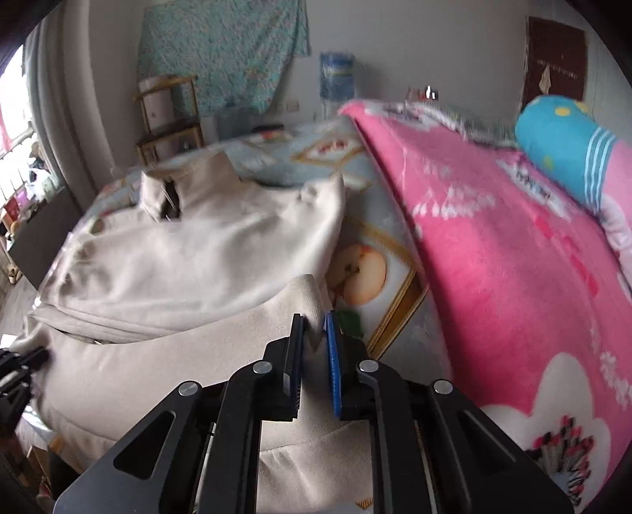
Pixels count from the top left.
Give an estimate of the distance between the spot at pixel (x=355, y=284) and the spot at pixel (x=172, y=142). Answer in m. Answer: Close to 1.892 metres.
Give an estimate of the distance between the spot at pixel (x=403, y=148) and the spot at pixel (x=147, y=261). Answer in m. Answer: Close to 0.447 metres.
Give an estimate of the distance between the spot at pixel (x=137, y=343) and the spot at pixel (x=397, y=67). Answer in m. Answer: Close to 2.148 metres.
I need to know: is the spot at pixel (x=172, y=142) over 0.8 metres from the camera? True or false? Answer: true
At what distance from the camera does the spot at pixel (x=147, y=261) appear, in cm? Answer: The spot at pixel (x=147, y=261) sits about 24.0 centimetres away.
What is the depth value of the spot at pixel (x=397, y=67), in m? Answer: Close to 1.359 metres.
